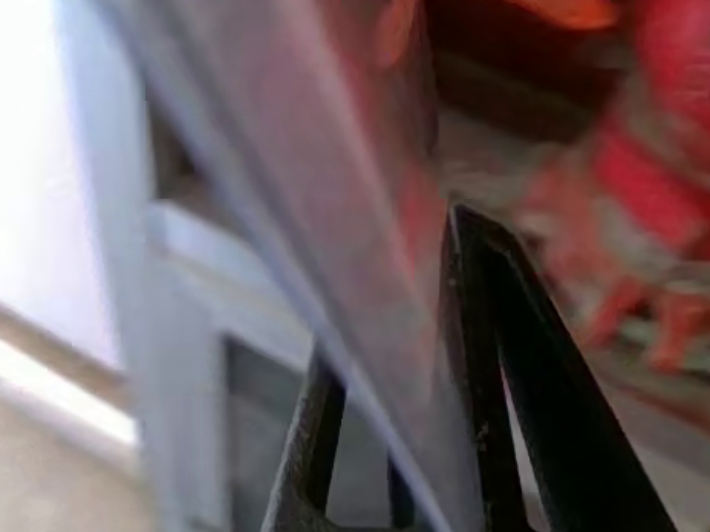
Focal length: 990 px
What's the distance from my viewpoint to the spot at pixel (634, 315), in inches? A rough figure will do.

I'd estimate 16 inches.

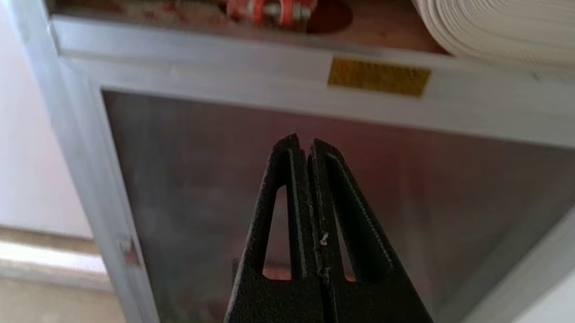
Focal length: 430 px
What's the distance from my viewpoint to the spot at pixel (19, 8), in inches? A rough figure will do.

I'd estimate 16 inches.

